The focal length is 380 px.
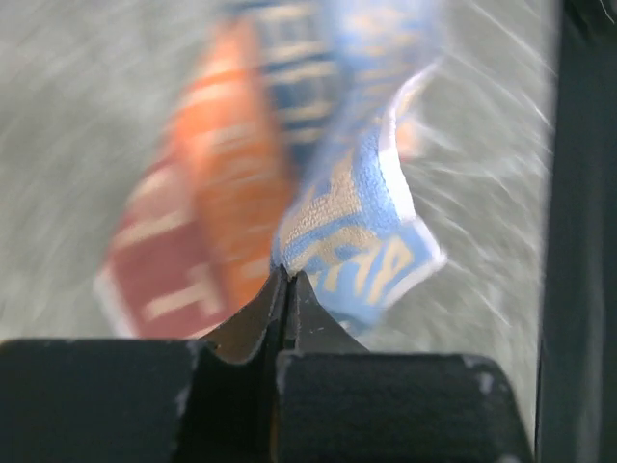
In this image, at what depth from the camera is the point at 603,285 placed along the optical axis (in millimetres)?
335

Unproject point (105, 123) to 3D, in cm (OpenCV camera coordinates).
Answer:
(-12.5, -6.8, 23.2)

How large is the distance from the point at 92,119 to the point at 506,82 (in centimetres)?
32.5

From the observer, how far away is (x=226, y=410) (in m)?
0.05

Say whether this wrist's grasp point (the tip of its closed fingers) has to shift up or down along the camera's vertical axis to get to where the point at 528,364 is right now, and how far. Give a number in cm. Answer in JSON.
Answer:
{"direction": "down", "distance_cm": 9.1}

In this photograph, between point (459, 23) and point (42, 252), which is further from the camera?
point (459, 23)

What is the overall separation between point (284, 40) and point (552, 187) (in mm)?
260

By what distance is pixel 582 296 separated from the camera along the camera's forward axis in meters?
0.33

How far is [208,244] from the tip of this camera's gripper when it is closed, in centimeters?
11.2

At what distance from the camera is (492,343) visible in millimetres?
303

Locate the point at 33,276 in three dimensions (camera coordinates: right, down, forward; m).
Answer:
(-0.159, 0.025, 0.216)

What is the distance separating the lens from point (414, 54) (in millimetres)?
299

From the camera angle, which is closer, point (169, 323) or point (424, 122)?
point (169, 323)

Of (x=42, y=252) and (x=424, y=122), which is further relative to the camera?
(x=424, y=122)

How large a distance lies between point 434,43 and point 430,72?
0.084ft

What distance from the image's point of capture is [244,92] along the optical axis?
0.26 meters

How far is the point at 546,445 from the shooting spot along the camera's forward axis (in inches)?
12.24

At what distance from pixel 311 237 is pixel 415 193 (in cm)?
17.2

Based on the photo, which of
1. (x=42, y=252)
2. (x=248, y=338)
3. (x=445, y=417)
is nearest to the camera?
(x=445, y=417)

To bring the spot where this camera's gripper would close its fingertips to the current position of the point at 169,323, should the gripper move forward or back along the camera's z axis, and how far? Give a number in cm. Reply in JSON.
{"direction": "forward", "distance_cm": 8.6}

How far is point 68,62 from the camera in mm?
229

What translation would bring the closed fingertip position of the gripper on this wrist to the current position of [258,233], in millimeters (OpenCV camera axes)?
(-27, -18, 105)

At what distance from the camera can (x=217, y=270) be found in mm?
245

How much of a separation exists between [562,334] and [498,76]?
0.23m

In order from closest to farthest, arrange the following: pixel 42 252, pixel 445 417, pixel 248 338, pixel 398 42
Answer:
pixel 445 417 → pixel 248 338 → pixel 42 252 → pixel 398 42

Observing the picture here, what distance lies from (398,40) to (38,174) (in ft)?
0.89

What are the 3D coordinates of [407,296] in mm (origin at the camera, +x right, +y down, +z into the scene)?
(75, 47, 284)
